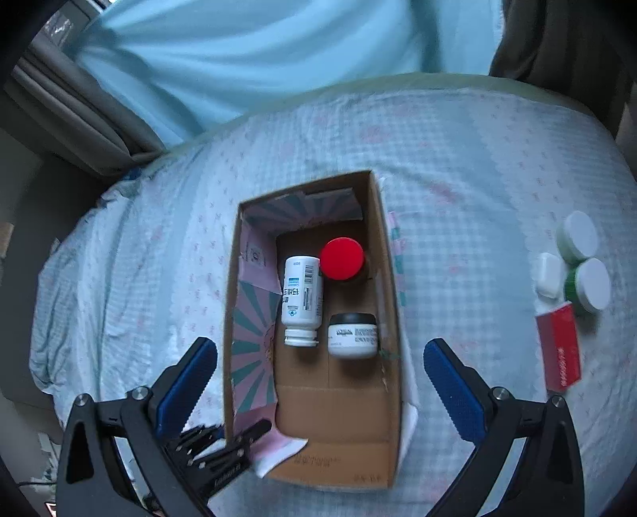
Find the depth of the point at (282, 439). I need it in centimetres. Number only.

25.3

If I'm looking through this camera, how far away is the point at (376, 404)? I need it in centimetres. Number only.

25.2

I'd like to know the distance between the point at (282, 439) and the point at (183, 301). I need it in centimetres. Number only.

29.6

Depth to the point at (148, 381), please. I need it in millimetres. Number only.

386

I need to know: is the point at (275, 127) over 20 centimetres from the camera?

yes

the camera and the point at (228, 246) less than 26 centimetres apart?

no

